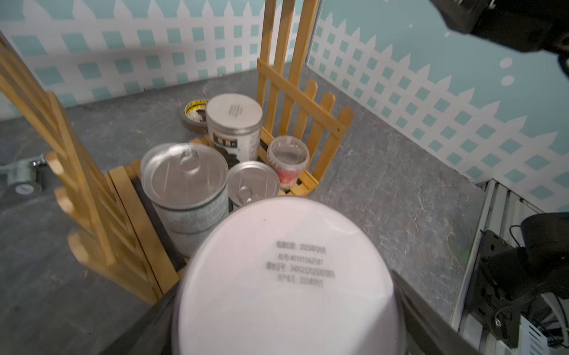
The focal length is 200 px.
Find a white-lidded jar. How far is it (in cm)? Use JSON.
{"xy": [234, 112], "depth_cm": 29.5}
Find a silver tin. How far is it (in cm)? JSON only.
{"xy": [253, 184], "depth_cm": 27.3}
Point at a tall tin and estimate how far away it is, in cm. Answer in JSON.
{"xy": [184, 172], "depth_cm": 19.2}
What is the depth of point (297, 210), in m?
0.098
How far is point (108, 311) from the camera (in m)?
0.224
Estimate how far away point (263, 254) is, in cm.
8.2
